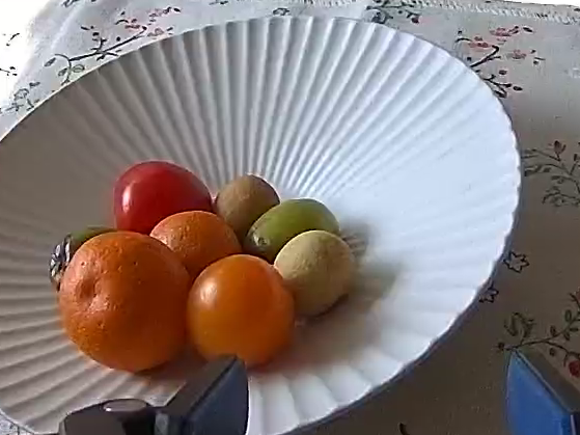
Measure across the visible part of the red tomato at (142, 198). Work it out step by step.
Actual size ≈ 3.4 cm
Opposite edges: (113, 210), (197, 177)
Size in pixels = √((197 − 113)² + (210 − 177)²) = 90 px
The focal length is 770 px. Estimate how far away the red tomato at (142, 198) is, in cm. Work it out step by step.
Distance from the camera = focal length × actual size / size in pixels = 770 × 3.4 / 90 = 29.1 cm
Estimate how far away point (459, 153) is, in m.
0.27
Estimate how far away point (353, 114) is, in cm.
30.6
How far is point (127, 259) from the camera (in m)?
0.21
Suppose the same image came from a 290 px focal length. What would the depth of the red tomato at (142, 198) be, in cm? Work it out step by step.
Distance from the camera = focal length × actual size / size in pixels = 290 × 3.4 / 90 = 11.0 cm
